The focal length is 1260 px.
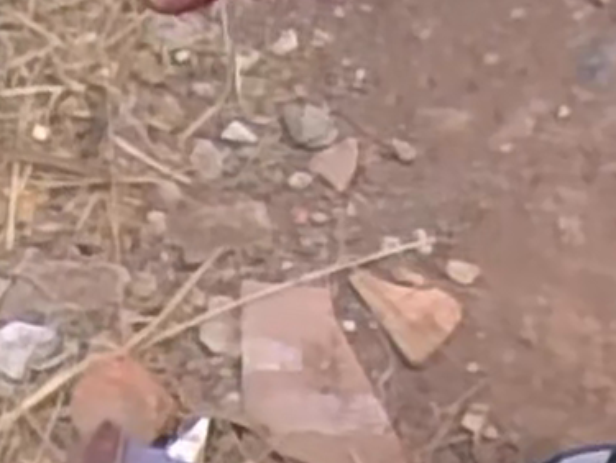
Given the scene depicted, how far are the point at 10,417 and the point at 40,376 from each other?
0.04 m

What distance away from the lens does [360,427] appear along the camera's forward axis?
81.7cm

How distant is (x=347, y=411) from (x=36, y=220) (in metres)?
0.28

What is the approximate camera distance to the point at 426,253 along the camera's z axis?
896 millimetres

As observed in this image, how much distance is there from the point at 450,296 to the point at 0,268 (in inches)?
12.50

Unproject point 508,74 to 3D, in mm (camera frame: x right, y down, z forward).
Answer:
(161, -126, 1003)

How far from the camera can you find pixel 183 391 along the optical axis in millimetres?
835

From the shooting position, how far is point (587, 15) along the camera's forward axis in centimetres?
102.0

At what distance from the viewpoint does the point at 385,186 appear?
942 millimetres

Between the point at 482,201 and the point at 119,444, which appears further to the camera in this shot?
the point at 482,201

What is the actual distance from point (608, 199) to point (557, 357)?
0.14 m

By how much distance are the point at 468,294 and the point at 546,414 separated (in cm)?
9.9

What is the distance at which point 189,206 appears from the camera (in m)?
0.93

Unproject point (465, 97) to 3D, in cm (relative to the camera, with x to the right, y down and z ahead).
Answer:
(12.5, -10.6, 99.1)

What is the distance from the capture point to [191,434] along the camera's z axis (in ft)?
2.64

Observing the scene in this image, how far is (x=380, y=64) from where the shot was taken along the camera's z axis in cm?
101.2

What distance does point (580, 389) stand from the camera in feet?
2.72

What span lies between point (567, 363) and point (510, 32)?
0.993 feet

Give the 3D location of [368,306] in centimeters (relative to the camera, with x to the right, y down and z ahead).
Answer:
(4.1, 5.0, 86.5)
